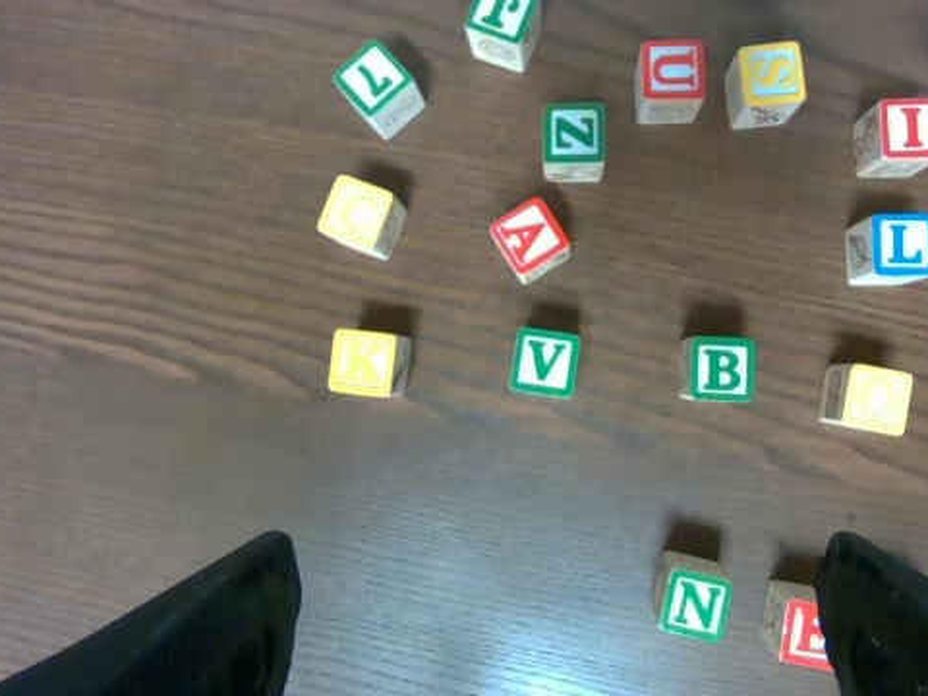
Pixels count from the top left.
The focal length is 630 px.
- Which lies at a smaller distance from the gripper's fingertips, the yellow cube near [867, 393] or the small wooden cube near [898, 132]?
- the yellow cube
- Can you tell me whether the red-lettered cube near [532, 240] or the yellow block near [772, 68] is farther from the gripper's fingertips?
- the yellow block
